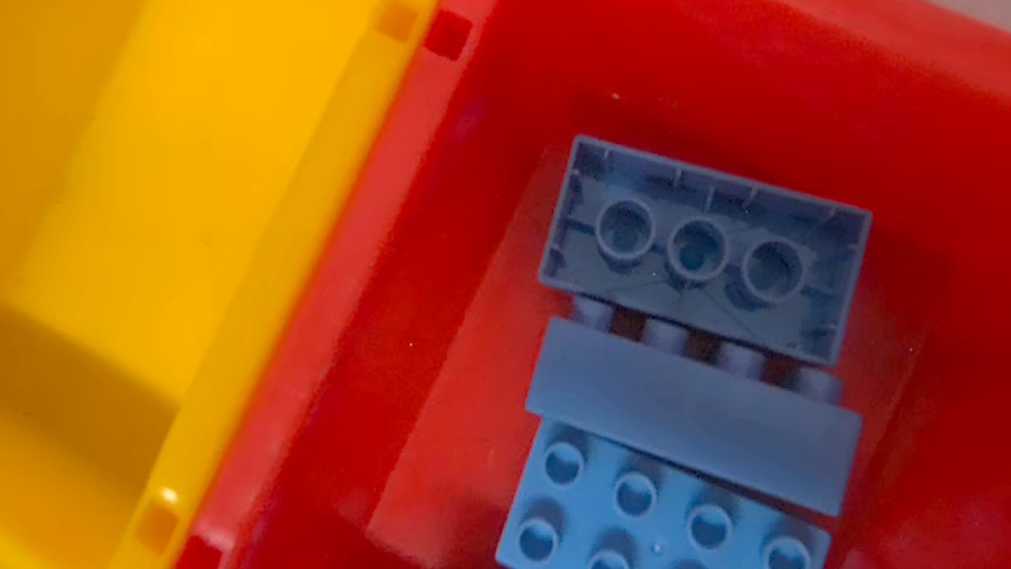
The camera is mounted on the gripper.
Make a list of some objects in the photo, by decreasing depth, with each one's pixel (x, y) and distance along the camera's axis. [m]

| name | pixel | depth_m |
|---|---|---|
| blue toy brick | [735, 259] | 0.177 |
| blue toy brick | [788, 445] | 0.157 |

